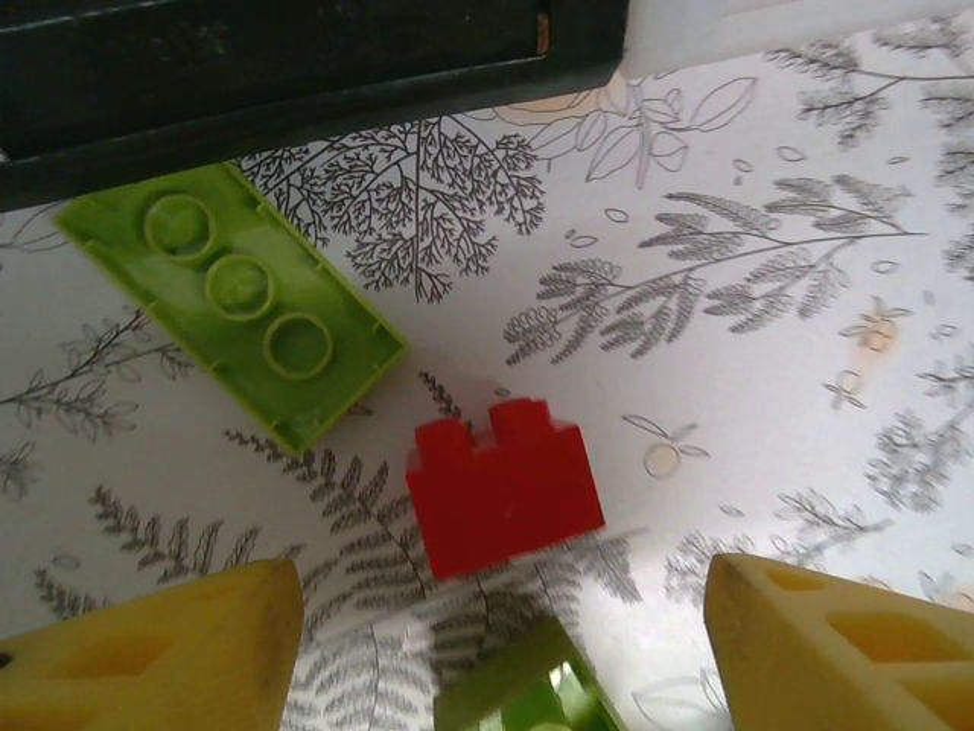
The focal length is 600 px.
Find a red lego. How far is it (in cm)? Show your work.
Location: (502, 488)
Opposite edges: (415, 508), (587, 459)
Apparent span = √((587 - 415)² + (508 - 459)²) = 179 px
Physical span ≈ 3.1 cm
Depth = focal length × physical span / apparent span = 600 × 3.1 / 179 = 10.4 cm
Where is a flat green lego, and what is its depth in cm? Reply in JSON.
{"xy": [229, 297], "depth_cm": 11.6}
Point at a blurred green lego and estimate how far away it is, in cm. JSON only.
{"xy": [525, 693], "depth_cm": 10.9}
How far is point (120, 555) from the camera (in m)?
0.123
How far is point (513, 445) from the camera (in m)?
0.103
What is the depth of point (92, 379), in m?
0.123
